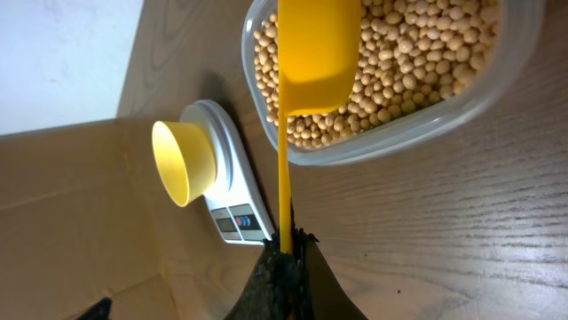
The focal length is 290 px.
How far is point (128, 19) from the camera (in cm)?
58.7
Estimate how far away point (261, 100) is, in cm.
20.9
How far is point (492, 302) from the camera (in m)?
0.190
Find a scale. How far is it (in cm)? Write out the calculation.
Position in the image: (235, 205)
Edge pixels: (197, 102), (250, 243)
Size in the image = √((250 - 197)² + (243 - 102)²) = 151 px
Actual size ≈ 21.2 cm
Depth = focal length · actual size / size in the image = 290 · 21.2 / 151 = 40.7 cm
